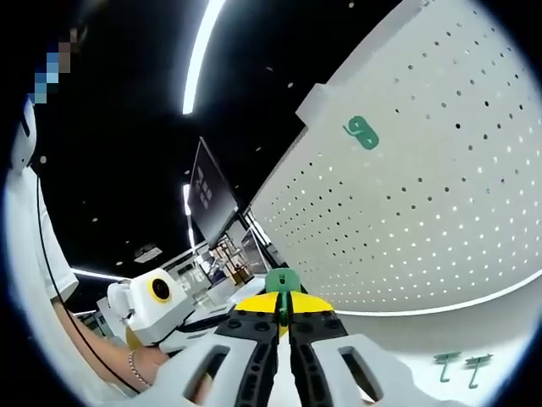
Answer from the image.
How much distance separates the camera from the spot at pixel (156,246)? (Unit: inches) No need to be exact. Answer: Somewhere near 160 in.
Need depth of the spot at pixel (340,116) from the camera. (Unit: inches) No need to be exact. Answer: The depth is 8 in.
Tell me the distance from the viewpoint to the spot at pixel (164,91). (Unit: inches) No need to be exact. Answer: Looks like 52 in.
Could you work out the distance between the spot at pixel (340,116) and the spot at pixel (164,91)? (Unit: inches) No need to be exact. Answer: The distance is about 83 in.
